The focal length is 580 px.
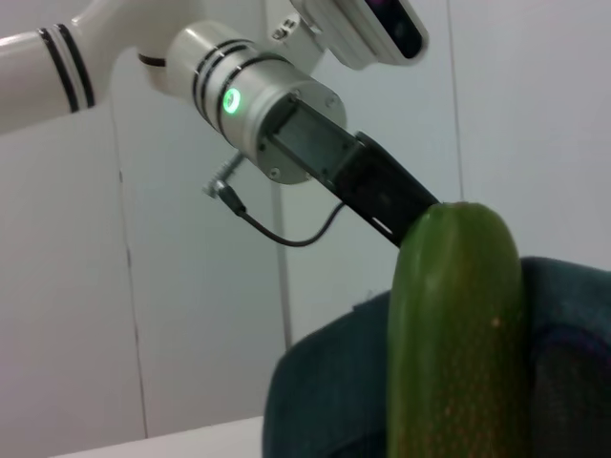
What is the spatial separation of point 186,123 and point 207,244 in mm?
356

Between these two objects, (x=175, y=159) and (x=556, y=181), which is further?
(x=175, y=159)

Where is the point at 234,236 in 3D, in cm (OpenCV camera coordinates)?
(-23.1, 1.4, 171.2)

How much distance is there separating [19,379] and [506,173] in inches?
55.32

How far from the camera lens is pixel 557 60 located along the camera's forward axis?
494 millimetres

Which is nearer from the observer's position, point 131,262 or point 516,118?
point 516,118

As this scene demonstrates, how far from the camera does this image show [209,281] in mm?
1687

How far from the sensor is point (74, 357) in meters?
1.561

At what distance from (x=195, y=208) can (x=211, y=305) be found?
288 millimetres

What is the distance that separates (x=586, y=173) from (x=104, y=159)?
1383 millimetres

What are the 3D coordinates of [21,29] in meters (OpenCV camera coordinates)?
(-0.761, -0.531, 1.527)

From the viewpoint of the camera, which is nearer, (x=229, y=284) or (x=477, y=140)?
(x=477, y=140)

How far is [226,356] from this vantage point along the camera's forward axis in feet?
5.588

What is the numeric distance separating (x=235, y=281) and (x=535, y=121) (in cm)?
128.5

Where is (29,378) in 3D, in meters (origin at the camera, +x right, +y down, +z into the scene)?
(-0.737, 0.383, 1.520)

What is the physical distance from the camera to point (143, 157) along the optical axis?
1.635 metres

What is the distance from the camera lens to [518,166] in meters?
0.554

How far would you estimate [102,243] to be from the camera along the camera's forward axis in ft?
5.218

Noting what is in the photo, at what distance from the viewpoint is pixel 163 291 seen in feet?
5.392

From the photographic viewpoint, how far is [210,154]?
1695 mm

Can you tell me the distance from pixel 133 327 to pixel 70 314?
16.6cm
